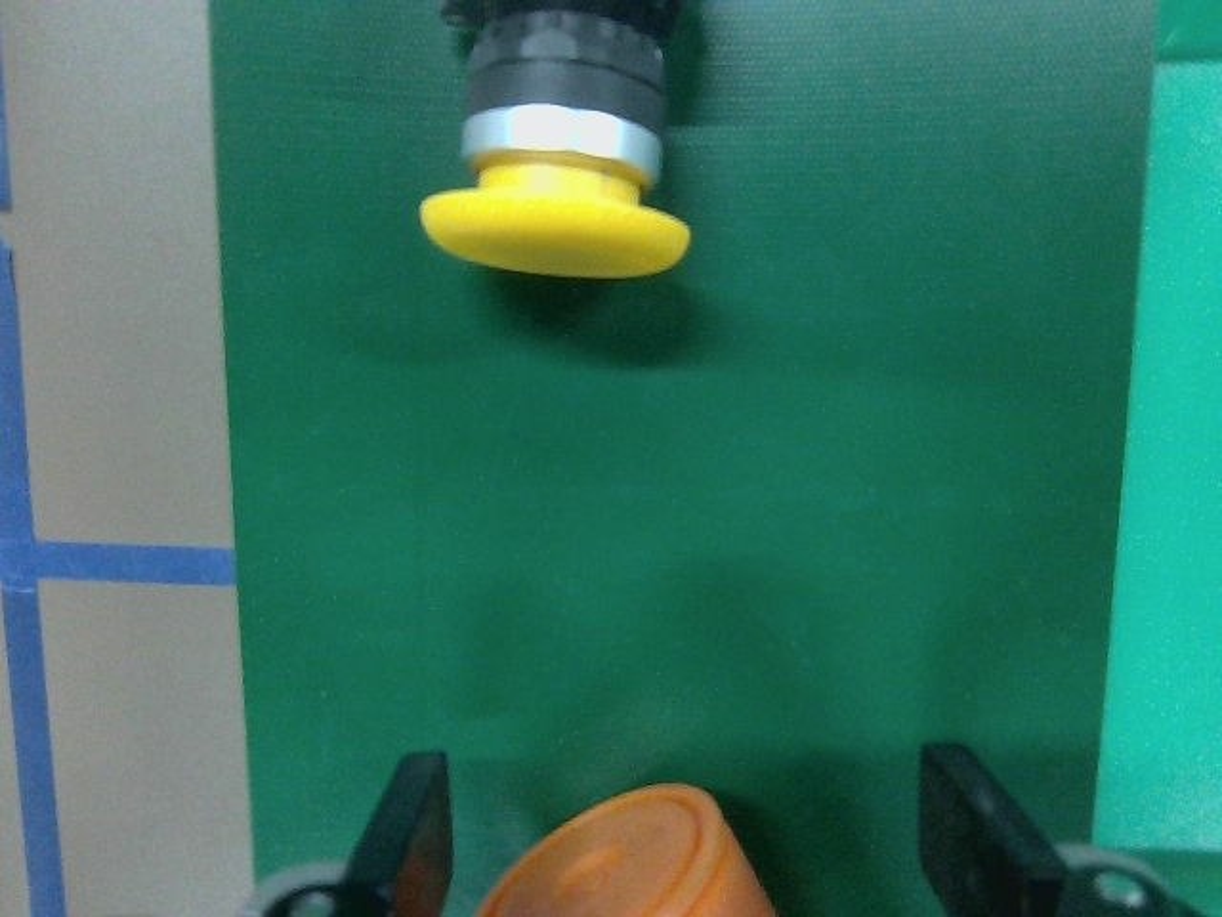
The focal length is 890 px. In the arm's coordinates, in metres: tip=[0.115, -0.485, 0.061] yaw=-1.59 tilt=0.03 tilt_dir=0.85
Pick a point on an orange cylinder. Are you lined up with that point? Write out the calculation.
Orange cylinder: pixel (655, 851)
Spot straight below the gripper: (680, 778)
Error right in the picture: about -0.005 m
Error up in the picture: about 0.001 m
Picture right, in the arm's axes = (cos(yaw), sin(yaw)) = (cos(-1.59), sin(-1.59)) = (-0.019, -1.000)
Picture up, in the arm's axes = (-sin(yaw), cos(yaw)) = (1.000, -0.019)
Move = error right * picture right + error up * picture up = -0.005 * (-0.019, -1.000) + 0.001 * (1.000, -0.019) = (0.001, 0.005) m
New position = tip + move = (0.115, -0.485) + (0.001, 0.005) = (0.116, -0.480) m
Length of the move = sqrt(0.001^2 + 0.005^2) = 0.005 m
Lined up (within 0.02 m)? 0.005 < 0.02, so yes
